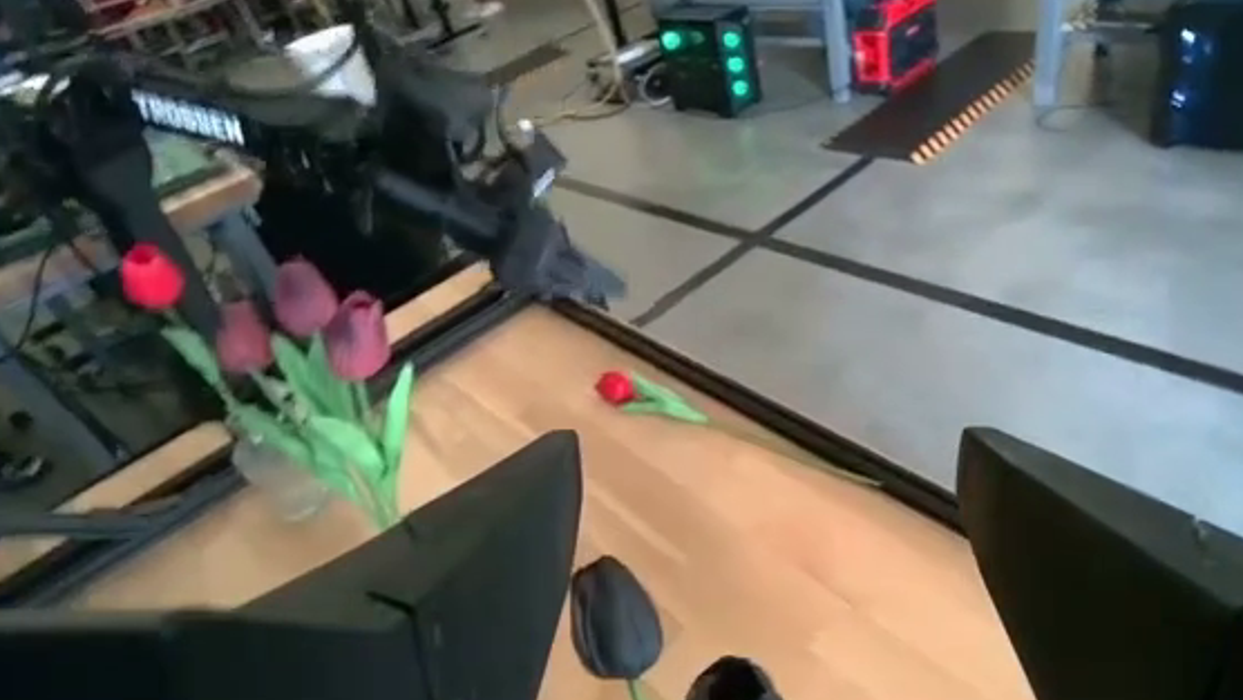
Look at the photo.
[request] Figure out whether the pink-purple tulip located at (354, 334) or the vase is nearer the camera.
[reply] pink-purple tulip
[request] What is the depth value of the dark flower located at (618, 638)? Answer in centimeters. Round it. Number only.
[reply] 26
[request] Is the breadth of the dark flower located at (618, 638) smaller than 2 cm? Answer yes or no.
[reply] no
